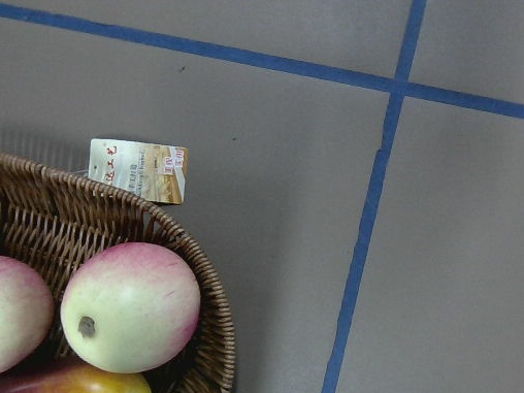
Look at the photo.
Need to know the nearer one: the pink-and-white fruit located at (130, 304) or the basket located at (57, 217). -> The pink-and-white fruit is in front.
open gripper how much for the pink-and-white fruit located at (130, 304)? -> About 8.2 cm, judging by the image.
